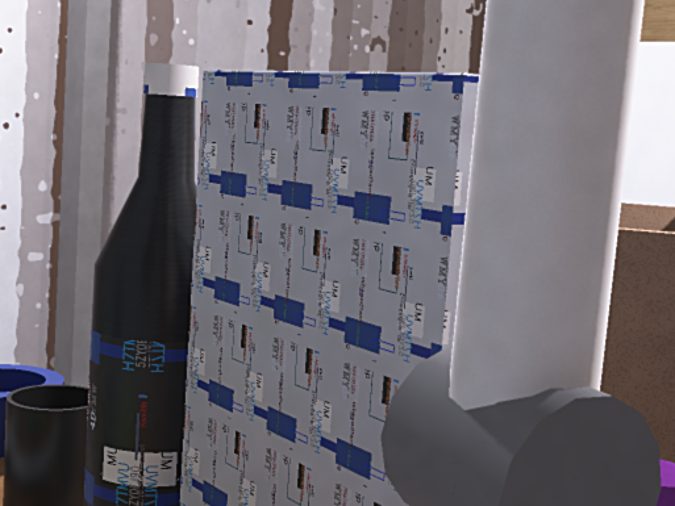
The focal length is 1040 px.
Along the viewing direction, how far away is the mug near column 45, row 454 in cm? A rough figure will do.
68 centimeters.
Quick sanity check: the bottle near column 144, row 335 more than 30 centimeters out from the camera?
Yes.
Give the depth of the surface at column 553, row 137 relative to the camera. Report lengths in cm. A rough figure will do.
26 centimeters.
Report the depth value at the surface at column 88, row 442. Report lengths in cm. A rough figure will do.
60 centimeters.
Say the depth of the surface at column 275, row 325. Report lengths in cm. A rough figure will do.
49 centimeters.
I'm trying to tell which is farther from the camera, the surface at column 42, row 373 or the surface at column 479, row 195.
The surface at column 42, row 373.
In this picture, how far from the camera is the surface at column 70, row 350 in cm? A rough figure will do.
288 centimeters.
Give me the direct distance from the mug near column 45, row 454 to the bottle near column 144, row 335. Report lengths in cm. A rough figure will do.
17 centimeters.
